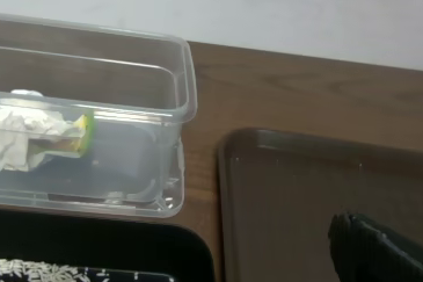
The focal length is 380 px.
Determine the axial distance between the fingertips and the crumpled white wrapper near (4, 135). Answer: 0.160 metres
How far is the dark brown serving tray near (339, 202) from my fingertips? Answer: 0.304 metres
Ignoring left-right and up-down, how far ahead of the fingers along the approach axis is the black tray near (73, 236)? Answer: 0.113 metres
